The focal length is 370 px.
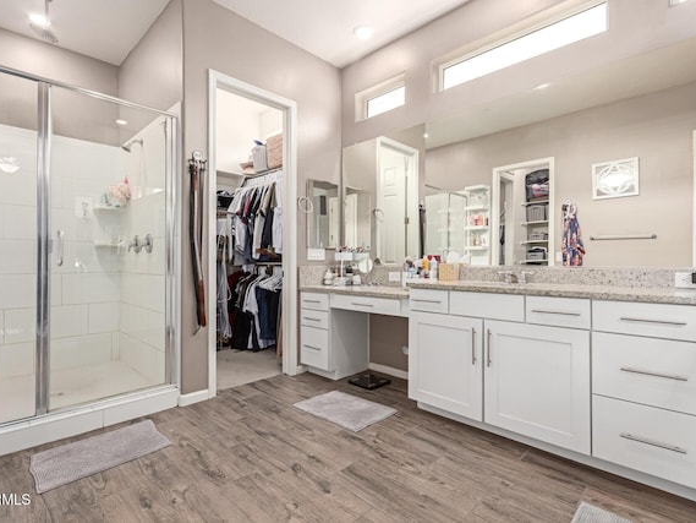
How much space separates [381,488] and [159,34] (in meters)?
3.60

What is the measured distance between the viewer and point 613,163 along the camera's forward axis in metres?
2.25

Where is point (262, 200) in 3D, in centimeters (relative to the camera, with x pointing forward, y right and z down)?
(391, -91, -65)

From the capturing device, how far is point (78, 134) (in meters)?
2.55

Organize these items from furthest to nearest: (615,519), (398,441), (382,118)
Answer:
(382,118), (398,441), (615,519)

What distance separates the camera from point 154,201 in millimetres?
2799

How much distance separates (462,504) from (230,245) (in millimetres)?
3520

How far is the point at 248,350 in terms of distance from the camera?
427 centimetres

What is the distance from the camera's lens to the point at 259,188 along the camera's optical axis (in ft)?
13.1

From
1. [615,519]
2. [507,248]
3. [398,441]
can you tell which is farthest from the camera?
[507,248]

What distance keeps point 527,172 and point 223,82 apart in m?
2.35

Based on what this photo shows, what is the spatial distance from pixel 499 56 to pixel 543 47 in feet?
0.97

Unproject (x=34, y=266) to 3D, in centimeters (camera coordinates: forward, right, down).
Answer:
(225, -194, 3)

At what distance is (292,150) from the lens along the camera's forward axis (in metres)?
3.38

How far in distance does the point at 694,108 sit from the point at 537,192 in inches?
32.8

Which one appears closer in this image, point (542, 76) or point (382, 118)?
point (542, 76)

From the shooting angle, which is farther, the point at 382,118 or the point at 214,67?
the point at 382,118

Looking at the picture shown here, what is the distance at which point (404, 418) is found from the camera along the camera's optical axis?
2495 mm

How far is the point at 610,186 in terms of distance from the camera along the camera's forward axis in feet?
7.41

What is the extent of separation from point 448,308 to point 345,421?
984 mm

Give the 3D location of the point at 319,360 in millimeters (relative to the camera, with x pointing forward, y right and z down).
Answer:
(3271, -250, 869)

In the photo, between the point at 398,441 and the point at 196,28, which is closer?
the point at 398,441

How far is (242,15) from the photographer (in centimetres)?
298
